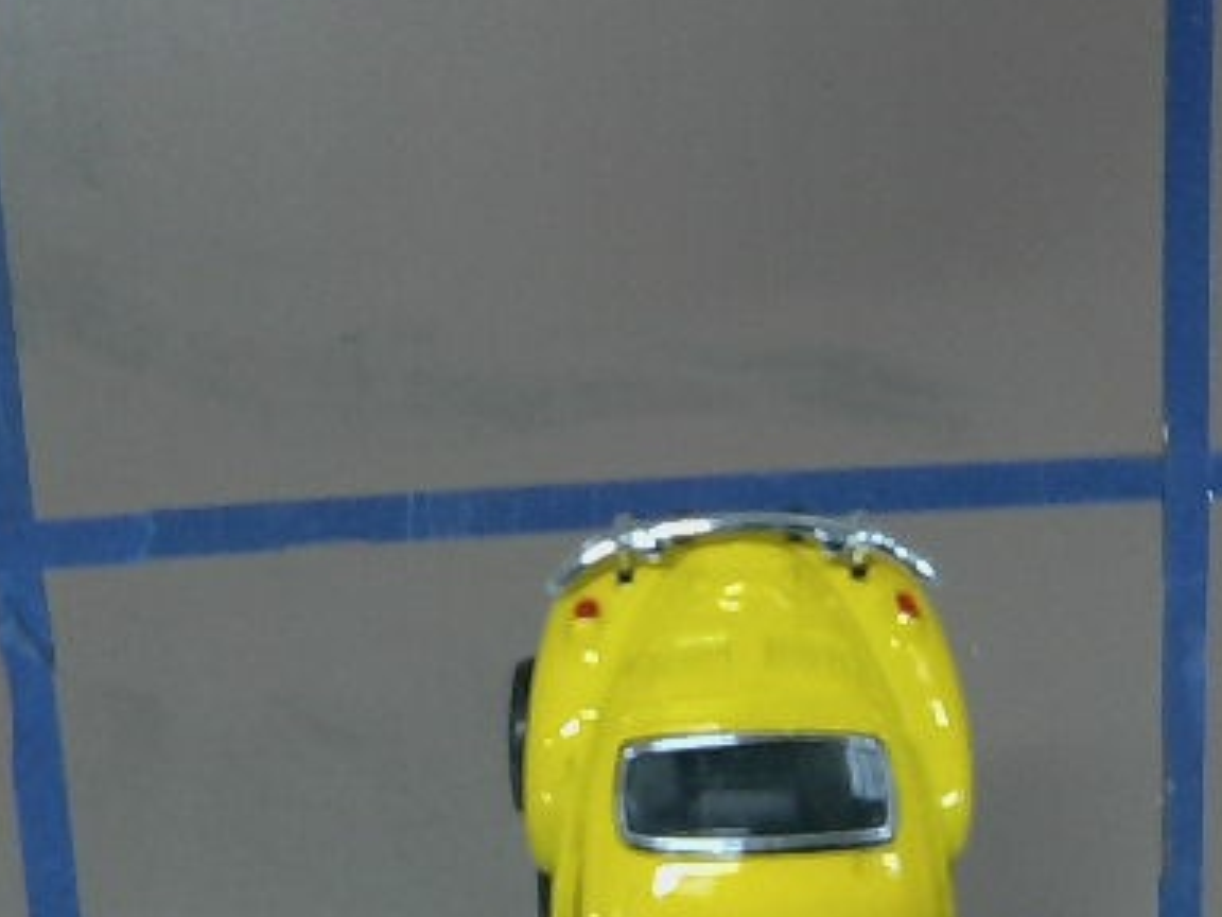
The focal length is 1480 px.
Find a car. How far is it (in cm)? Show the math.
Location: (739, 714)
Endpoints: (545, 880), (949, 880)
Span in the image = 949 − 545 = 404 px
Physical span ≈ 4.0 cm
Distance = focal length × physical span ÷ span in the image = 1480 × 4.0 ÷ 404 = 14.7 cm
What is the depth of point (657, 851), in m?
0.14
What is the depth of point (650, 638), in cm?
15.0
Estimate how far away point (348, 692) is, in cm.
30.1
